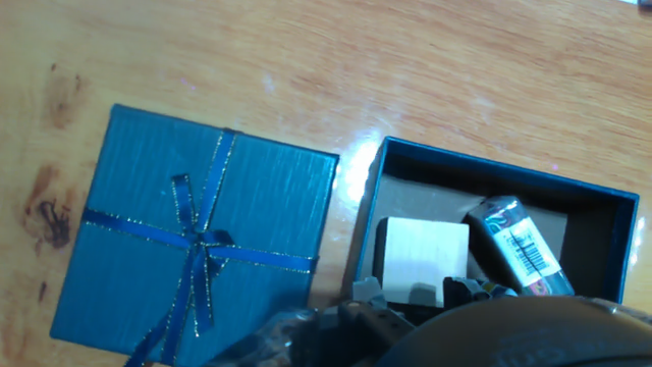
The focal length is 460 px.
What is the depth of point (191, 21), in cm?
33.8
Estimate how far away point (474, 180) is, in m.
0.31
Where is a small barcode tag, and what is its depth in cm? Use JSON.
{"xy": [520, 240], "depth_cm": 27.1}
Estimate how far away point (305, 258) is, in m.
0.29
